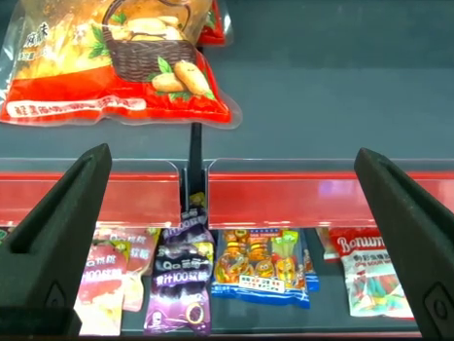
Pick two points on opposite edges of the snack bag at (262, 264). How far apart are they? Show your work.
Physical size ≈ 15.5 cm
Edge pixels: (217, 260), (304, 269)
Apparent size = √((304 - 217)² + (269 - 260)²) = 87 px
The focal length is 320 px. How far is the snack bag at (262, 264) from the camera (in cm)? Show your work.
Depth = focal length · physical size / apparent size = 320 · 15.5 / 87 = 57.0 cm
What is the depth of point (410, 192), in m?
0.100
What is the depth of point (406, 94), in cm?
27.4
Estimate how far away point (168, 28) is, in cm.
22.5
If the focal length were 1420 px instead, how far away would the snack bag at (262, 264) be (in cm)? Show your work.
Depth = focal length · physical size / apparent size = 1420 · 15.5 / 87 = 253.0 cm
